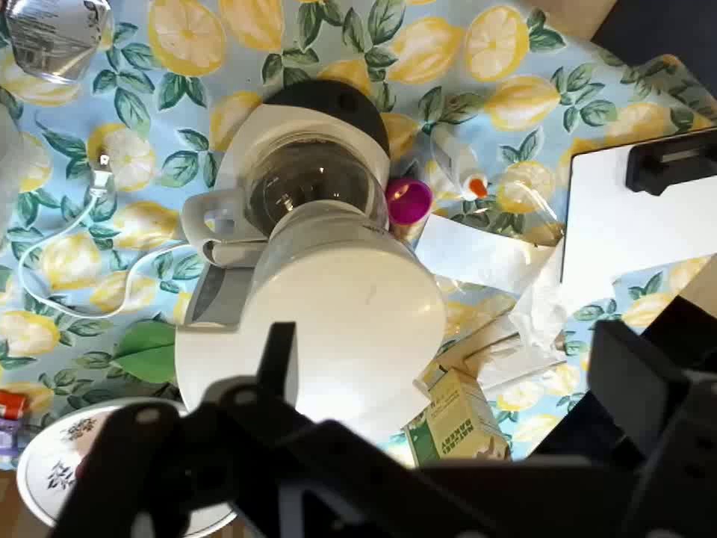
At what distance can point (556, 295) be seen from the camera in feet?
2.778

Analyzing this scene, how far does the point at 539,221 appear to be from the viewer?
76.8cm

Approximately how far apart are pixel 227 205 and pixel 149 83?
160 millimetres

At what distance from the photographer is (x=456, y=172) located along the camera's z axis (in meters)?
0.639

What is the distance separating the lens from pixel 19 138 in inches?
22.71

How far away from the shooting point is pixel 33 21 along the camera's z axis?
0.498m

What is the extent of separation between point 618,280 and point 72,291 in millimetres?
786

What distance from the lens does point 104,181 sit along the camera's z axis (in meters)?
0.615

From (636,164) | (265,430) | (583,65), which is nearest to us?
(265,430)

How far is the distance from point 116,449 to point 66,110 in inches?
23.31

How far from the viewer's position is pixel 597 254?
819mm

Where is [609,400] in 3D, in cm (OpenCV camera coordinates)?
(6.7, 3.5, 14.9)

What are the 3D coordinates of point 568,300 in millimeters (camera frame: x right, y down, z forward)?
(326, 49, 858)

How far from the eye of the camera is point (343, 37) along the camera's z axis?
1.940 feet

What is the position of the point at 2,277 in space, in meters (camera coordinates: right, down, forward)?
(-0.438, 0.011, 0.664)

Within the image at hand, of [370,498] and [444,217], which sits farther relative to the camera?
[444,217]

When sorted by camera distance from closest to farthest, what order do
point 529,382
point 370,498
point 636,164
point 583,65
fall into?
1. point 370,498
2. point 583,65
3. point 636,164
4. point 529,382

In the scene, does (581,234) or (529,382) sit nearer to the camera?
(581,234)

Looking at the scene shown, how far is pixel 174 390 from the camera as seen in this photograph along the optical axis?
81.7 cm

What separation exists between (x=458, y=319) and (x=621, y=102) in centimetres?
36.7

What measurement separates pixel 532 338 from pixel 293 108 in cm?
52.7

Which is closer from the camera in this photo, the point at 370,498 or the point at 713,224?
the point at 370,498

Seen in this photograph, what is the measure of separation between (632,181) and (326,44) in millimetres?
449
